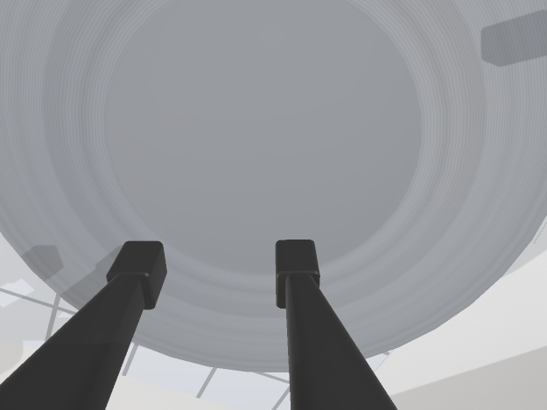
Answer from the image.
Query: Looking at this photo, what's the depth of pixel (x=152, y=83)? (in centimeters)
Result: 16.2 cm
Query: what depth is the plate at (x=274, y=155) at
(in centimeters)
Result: 17.6 cm
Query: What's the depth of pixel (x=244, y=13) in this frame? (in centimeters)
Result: 14.9 cm
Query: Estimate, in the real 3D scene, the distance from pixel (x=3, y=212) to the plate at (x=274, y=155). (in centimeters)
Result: 11.3 cm
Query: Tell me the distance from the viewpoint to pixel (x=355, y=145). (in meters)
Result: 0.173 m
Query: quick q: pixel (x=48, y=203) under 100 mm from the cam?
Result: Nope
